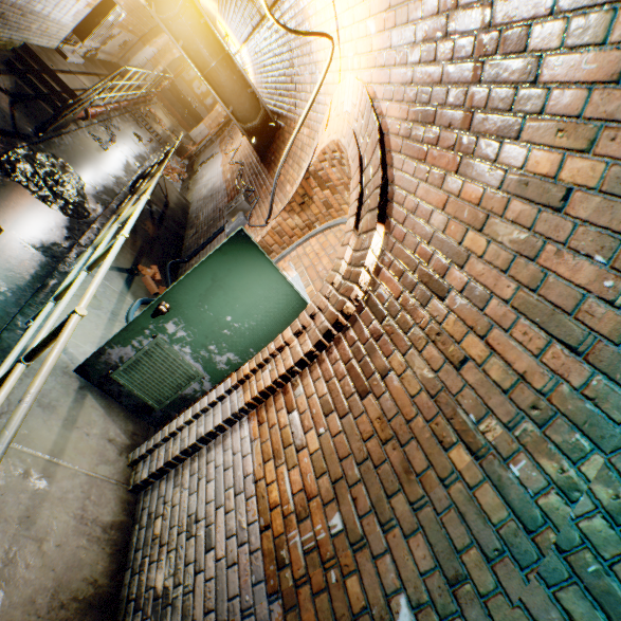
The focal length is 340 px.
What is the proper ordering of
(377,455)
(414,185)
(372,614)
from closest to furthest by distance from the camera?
(372,614)
(377,455)
(414,185)

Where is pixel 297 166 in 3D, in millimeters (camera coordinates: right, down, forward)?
(-179, -1951, 4646)

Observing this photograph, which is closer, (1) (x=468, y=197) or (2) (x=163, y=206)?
(1) (x=468, y=197)

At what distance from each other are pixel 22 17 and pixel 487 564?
10341 millimetres

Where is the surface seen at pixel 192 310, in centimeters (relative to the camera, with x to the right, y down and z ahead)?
(-107, 0, 303)

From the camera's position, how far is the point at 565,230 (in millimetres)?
1186

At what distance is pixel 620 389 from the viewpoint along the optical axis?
100 cm

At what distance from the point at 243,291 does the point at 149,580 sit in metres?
2.20

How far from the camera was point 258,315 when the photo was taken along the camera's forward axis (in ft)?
10.3

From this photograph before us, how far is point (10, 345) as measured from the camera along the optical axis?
146 inches

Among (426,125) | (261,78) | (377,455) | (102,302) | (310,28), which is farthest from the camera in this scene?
(261,78)

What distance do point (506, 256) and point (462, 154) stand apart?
59cm

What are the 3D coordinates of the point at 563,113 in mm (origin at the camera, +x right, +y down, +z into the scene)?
(848, -659, 1168)

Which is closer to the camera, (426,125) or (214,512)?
(426,125)

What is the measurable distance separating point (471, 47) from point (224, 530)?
291 centimetres

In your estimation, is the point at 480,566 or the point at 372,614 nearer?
the point at 480,566

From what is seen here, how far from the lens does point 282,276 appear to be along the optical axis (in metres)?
3.00

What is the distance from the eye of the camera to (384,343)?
205 centimetres

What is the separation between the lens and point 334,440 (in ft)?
6.54

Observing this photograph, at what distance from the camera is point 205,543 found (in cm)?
215

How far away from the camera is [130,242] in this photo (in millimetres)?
5612

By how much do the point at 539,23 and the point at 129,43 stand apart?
1741cm

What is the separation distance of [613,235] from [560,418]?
600 mm
